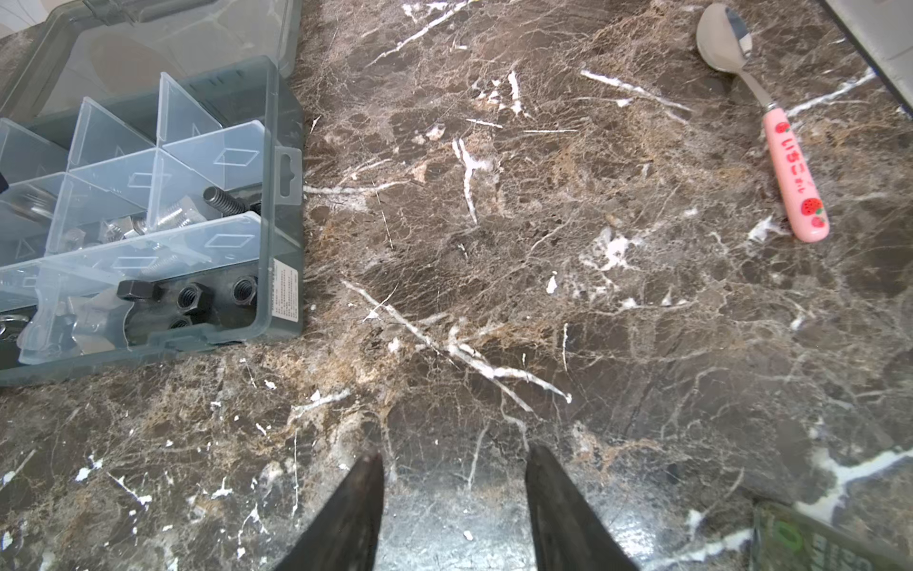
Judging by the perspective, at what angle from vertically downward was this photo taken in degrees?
~17°
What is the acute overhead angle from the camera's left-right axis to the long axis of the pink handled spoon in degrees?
~80°
